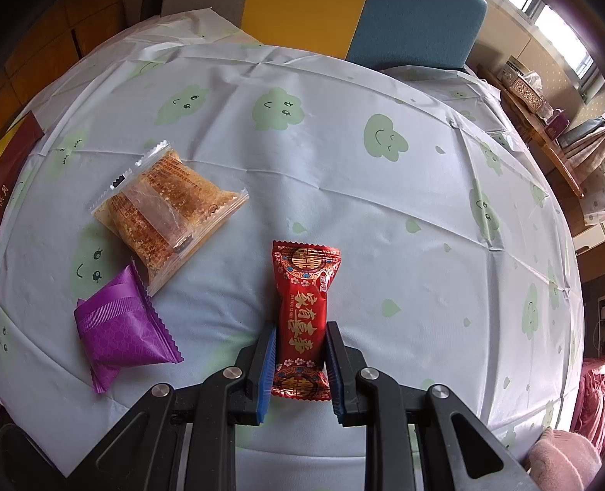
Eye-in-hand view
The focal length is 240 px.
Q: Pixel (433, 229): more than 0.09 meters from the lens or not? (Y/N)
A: Y
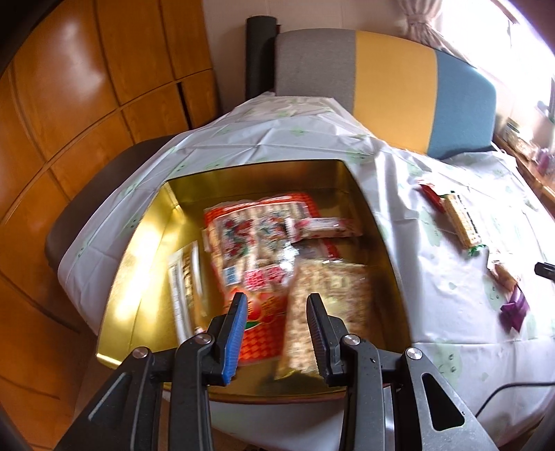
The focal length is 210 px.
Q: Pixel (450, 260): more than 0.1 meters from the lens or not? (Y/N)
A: Y
